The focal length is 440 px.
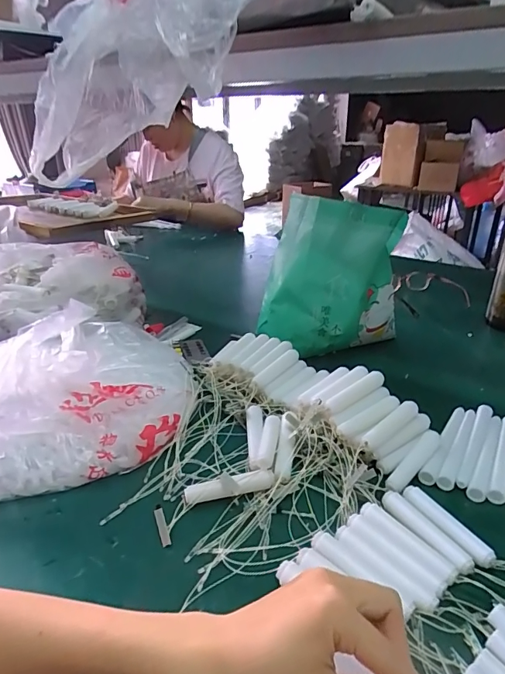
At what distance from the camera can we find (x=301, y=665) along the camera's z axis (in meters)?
0.22

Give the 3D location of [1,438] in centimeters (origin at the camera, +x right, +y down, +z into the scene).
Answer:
(-27.3, 11.0, 47.8)

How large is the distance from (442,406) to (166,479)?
0.36 metres

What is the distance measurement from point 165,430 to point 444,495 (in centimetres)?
30.8

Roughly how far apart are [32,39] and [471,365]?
0.83 meters

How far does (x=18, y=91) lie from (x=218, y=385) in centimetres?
59.2

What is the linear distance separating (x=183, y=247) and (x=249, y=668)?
1.23 metres

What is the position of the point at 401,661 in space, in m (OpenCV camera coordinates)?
(0.078, 0.169, 0.230)

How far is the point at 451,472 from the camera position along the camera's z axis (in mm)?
454

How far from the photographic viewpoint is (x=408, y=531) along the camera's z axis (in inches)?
15.35

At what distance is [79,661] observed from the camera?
24.2 cm

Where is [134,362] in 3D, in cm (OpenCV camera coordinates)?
(-15.7, 3.3, 58.4)

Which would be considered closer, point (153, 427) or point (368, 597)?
point (368, 597)

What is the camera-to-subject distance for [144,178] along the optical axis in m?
1.69

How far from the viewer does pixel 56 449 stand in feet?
1.59

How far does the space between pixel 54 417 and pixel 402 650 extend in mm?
408

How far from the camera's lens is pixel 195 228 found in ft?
5.01

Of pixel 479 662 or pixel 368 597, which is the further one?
pixel 479 662

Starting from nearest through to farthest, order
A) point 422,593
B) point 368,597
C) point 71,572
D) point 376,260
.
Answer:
point 368,597
point 422,593
point 71,572
point 376,260

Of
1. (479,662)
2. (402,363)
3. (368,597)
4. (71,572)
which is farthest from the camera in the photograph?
(402,363)

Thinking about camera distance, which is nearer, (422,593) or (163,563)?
(422,593)

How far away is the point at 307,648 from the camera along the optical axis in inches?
8.73

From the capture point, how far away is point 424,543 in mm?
379
